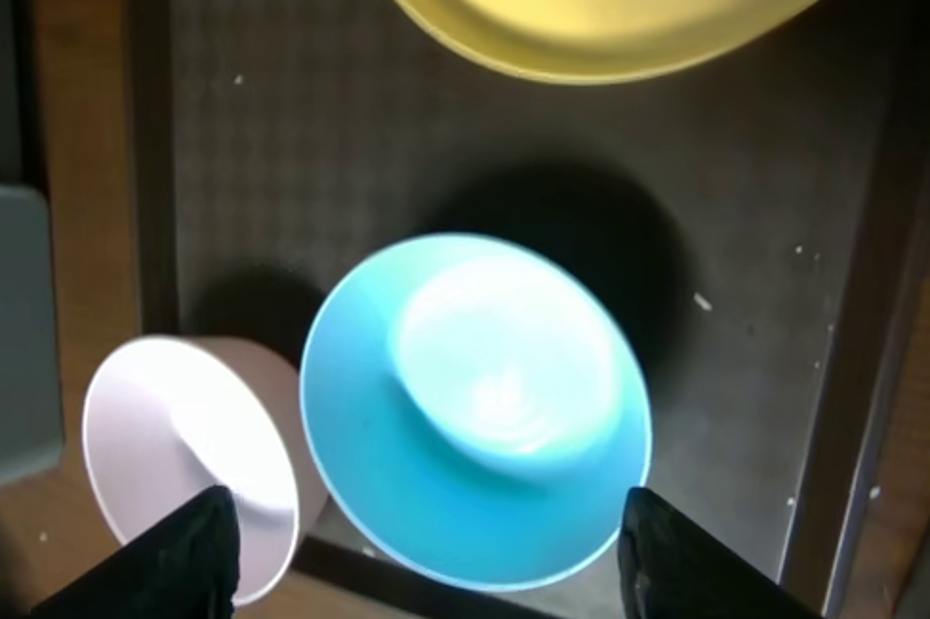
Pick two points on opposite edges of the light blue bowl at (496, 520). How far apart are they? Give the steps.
Real size ≈ 11.7 cm
Edge pixels: (396, 558), (552, 265)
Size in the image = √((552 - 396)² + (558 - 265)²) = 332 px
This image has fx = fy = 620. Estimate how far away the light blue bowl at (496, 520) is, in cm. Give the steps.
Depth = focal length · real size / size in the image = 620 · 11.7 / 332 = 21.8 cm
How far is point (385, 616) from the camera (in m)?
0.288
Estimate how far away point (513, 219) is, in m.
0.228
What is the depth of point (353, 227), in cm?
25.6
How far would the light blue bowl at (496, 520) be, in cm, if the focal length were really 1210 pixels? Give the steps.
Depth = focal length · real size / size in the image = 1210 · 11.7 / 332 = 42.6 cm
